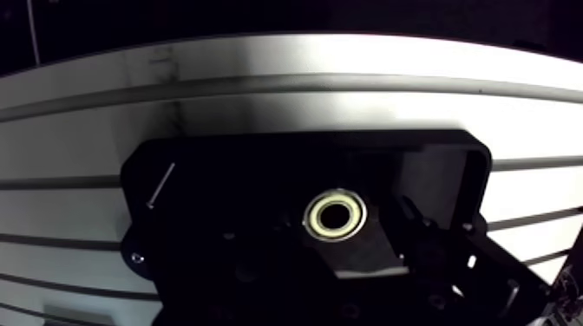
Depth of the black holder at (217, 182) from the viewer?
Around 17.4 cm.

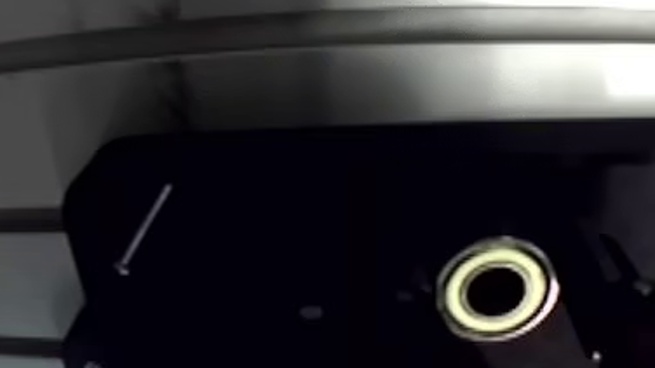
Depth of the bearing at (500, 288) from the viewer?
Around 17.5 cm.

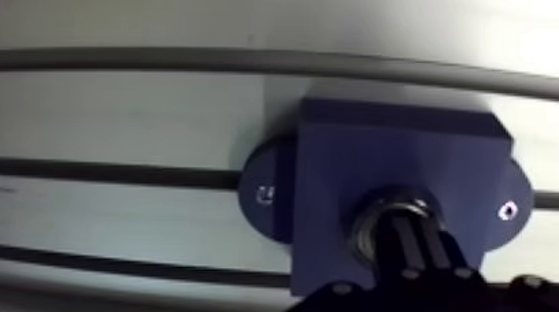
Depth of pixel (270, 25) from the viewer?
Around 18.3 cm.

